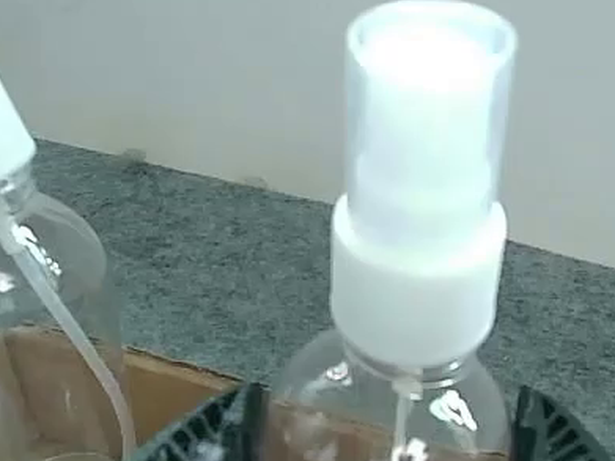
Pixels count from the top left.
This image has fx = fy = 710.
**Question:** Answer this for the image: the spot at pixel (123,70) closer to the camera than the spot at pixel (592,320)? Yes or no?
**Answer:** no

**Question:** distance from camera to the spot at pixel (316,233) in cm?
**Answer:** 30.9 cm

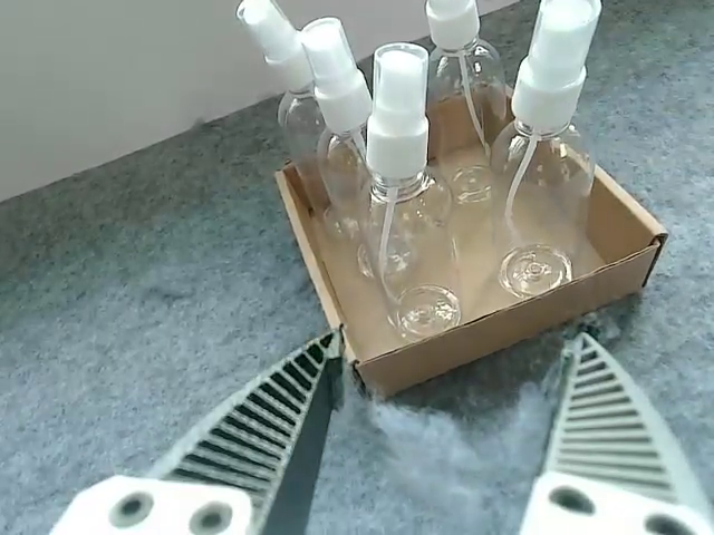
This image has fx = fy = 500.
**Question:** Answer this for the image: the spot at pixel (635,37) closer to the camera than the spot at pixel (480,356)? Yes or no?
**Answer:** no

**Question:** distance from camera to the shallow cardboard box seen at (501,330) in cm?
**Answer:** 23.1 cm

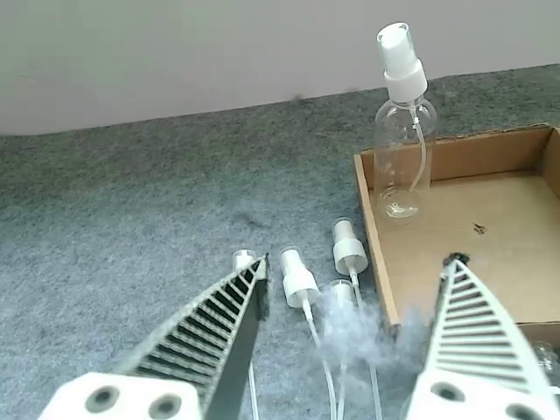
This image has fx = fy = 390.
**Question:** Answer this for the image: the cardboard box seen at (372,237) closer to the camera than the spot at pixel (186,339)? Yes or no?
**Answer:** no

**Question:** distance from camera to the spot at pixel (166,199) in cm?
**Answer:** 38.2 cm

